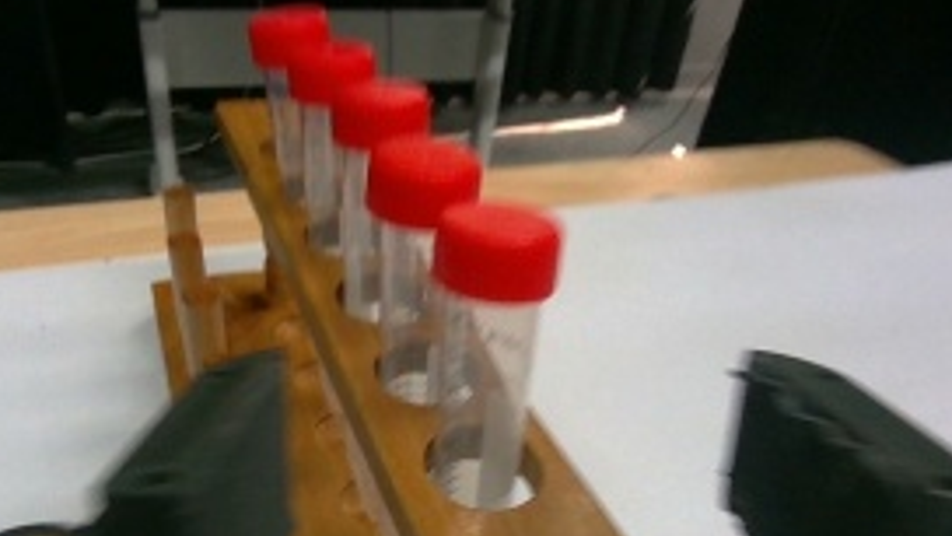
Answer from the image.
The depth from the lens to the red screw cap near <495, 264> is 4.5 in.
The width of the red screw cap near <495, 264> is 0.7 in.
